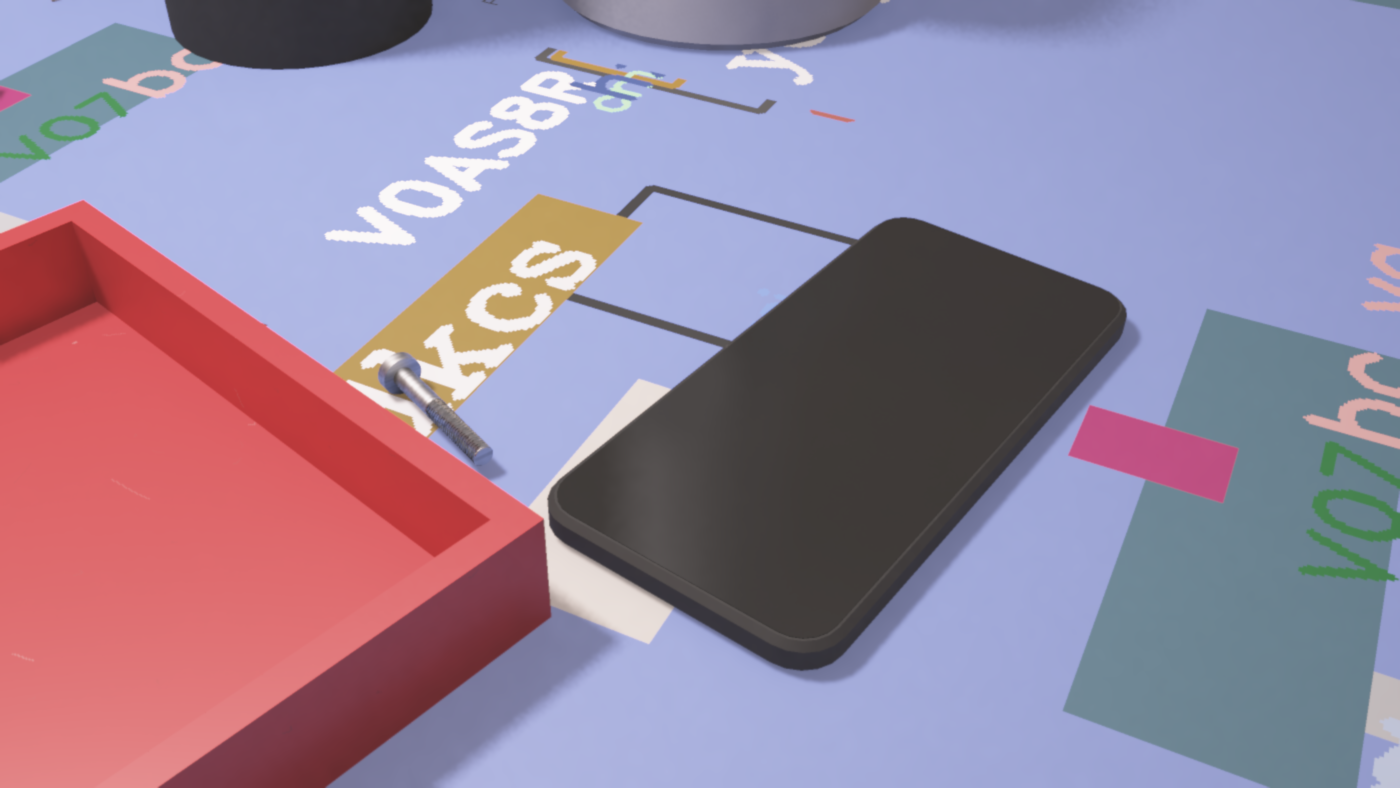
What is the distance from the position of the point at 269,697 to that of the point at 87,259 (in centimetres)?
15.9

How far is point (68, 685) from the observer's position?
0.816 feet

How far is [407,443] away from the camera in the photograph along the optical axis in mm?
266

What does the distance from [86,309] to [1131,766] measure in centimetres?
25.8

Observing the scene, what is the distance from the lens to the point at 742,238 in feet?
1.23

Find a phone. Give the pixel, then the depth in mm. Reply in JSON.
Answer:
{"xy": [837, 438], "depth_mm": 297}

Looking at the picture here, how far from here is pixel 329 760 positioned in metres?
0.23

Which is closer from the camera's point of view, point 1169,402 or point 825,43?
point 1169,402

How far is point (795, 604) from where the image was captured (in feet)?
0.85

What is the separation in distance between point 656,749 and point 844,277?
0.14 metres

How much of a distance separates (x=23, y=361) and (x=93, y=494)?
0.05 m

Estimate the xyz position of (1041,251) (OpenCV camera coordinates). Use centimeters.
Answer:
(9.1, -3.8, 37.1)

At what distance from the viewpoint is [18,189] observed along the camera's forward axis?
387 mm

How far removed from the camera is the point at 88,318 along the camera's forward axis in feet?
1.10

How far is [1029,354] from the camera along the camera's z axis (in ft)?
1.05

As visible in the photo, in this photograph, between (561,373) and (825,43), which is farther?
(825,43)

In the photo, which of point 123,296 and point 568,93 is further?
point 568,93

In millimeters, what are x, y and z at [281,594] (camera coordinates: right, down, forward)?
(-80, 38, 267)
